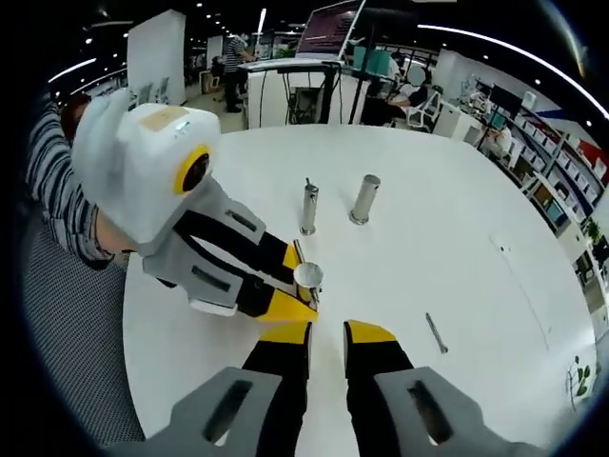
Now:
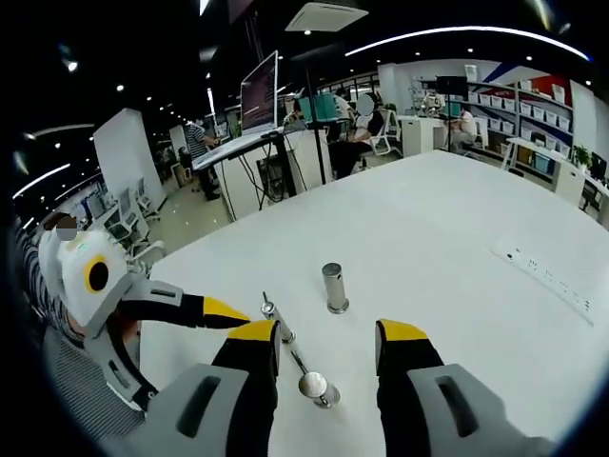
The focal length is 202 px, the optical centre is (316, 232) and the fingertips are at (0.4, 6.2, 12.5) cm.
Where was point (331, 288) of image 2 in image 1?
[364, 195]
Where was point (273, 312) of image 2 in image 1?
[316, 195]
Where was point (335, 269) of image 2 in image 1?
[374, 181]
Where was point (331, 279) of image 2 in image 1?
[368, 188]
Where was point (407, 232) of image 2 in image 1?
[425, 190]
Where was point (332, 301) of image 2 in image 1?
[356, 211]
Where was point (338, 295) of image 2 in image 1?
[364, 207]
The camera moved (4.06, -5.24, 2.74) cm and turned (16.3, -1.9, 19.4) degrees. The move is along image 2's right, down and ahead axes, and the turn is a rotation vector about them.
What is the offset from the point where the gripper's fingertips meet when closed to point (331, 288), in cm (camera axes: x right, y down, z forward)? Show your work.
In image 1: (364, 195)
Lens distortion: small
With the camera's turn undone = (364, 195) rotated by (-16.3, 1.9, -19.4) degrees = (365, 237)
Parallax in y = 237 − 288 = -51 px
Pixels from centre = 237 − 232 = 5 px
Depth = (focal length × move down − pixels from centre × move ahead) / parallax = (202 × (-5.24) − 5 × 2.74) / (-51) = (-1058.48 − 13.7) / (-51) = -1072.18 / (-51) = 21.0 cm
Right of the camera = (x − centre x) × depth / focal length = (331 − 316) × 21.0 / 202 = 1.6 cm
Down from the camera = (y − centre y) × depth / focal length = (288 − 232) × 21.0 / 202 = 5.8 cm
Offset = (right, down, depth) − fingertips = (1.6, 5.8, 21.0) − (0.4, 6.2, 12.5) = (1.2, -0.4, 8.5) cm
Between the fingers? no
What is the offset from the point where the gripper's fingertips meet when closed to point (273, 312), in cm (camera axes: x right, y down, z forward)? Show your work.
In image 1: (316, 195)
Lens distortion: too large to triangulate
Estimated depth ≈ 16.6 cm
Right of the camera ≈ -3.8 cm
Down from the camera ≈ 7.1 cm
Offset = (right, down, depth) − fingertips = (-3.8, 7.1, 16.6) − (0.4, 6.2, 12.5) = (-4.2, 0.9, 4.1) cm
Between the fingers? no
